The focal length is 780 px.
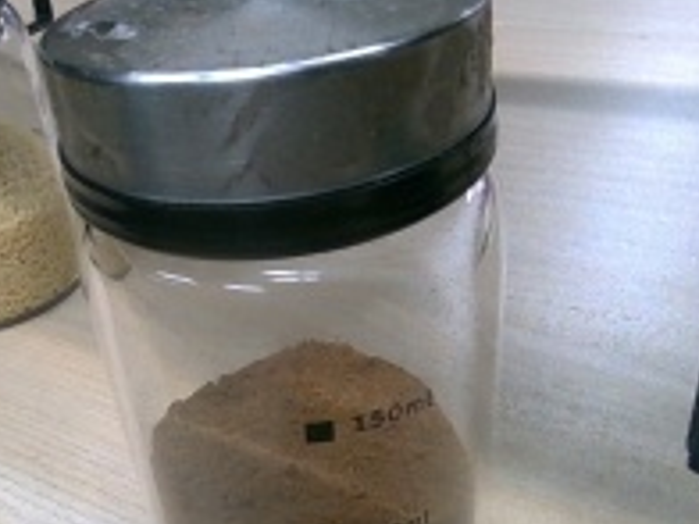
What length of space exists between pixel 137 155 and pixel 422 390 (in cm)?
4.6

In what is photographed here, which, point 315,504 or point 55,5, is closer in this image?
point 315,504

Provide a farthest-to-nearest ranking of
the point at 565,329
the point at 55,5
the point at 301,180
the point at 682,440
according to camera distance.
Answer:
1. the point at 55,5
2. the point at 565,329
3. the point at 682,440
4. the point at 301,180

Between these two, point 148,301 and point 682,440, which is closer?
point 148,301

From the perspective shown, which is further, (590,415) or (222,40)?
(590,415)

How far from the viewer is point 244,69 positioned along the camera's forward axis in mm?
75

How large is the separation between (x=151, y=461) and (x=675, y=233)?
18.5cm

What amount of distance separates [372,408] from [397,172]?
0.031 m

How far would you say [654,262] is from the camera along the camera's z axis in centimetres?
23.4

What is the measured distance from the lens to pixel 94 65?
0.079 meters

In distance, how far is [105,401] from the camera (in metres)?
0.192

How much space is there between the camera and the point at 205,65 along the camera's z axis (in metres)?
0.076

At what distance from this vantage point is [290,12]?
0.289 ft

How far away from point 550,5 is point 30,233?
33.1 centimetres

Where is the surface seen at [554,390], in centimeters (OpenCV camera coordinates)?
(4.7, 3.0, 19.1)

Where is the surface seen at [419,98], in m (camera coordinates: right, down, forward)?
(0.007, -0.017, 0.081)

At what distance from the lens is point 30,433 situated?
0.183 meters

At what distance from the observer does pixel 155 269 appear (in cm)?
8.8

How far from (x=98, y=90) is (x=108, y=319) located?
0.036 m

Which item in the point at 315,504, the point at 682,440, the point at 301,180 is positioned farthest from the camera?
the point at 682,440

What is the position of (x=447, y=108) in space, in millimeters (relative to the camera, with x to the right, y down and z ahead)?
(10, -16, 84)

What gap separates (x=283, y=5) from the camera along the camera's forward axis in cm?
9.0

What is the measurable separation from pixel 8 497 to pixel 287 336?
0.114 meters
